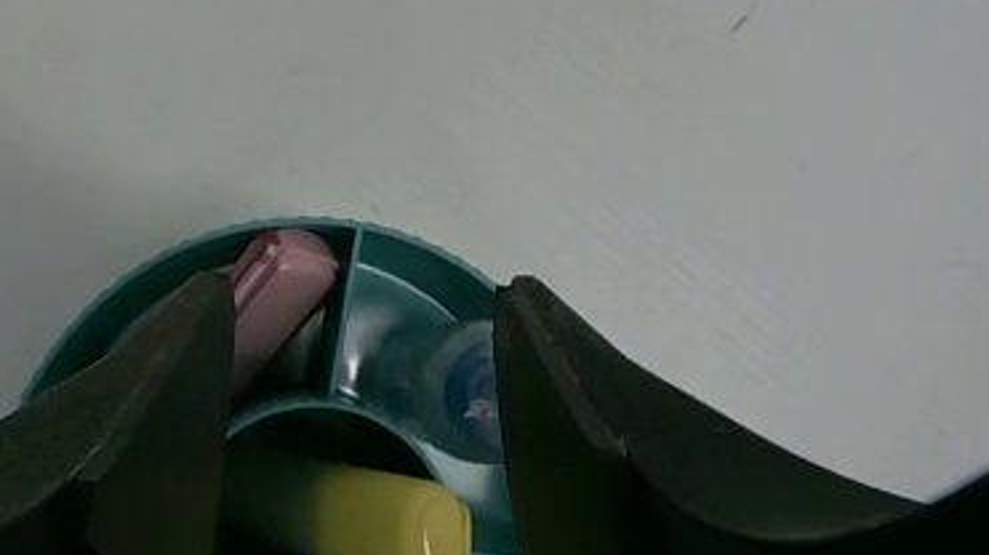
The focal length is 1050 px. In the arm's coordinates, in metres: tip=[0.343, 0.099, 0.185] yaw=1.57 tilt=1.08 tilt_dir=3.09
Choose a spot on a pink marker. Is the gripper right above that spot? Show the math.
Pink marker: at (283, 276)
Spot straight below the gripper: (320, 336)
Offset right in the picture ≈ -0.010 m
Offset up in the picture ≈ 0.015 m
Picture right, in the arm's axes = (cos(yaw), sin(yaw)) = (cos(1.57), sin(1.57)) = (0.001, 1.000)
Picture up, in the arm's axes = (-sin(yaw), cos(yaw)) = (-1.000, 0.001)
Move = offset right × picture right + offset up × picture up = -0.010 × (0.001, 1.000) + 0.015 × (-1.000, 0.001) = (-0.015, -0.010) m
New position = tip + move = (0.343, 0.099) + (-0.015, -0.010) = (0.328, 0.089) m
Distance to move = √((-0.015)² + (-0.010)²) = 0.018 m
Lined up (within 0.02 m)? 0.018 < 0.02, so yes
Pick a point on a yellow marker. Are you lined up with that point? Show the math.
Yellow marker: at (382, 529)
Spot straight below the gripper: (320, 336)
Offset right in the picture ≈ 0.010 m
Offset up in the picture ≈ -0.040 m
Picture right, in the arm's axes = (cos(yaw), sin(yaw)) = (cos(1.57), sin(1.57)) = (0.001, 1.000)
Picture up, in the arm's axes = (-sin(yaw), cos(yaw)) = (-1.000, 0.001)
Move = offset right × picture right + offset up × picture up = 0.010 × (0.001, 1.000) + (-0.040) × (-1.000, 0.001) = (0.040, 0.010) m
New position = tip + move = (0.343, 0.099) + (0.040, 0.010) = (0.383, 0.109) m
Distance to move = √(0.040² + 0.010²) = 0.041 m
Lined up (within 0.02 m)? 0.041 ≥ 0.02, so no
